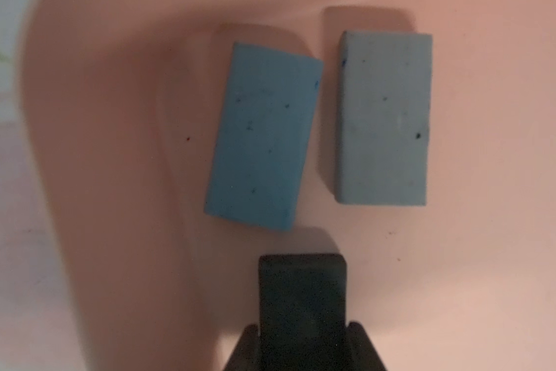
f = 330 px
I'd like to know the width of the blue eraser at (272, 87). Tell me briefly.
Around 0.9 inches across.
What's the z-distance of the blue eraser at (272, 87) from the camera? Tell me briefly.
About 3.4 inches.
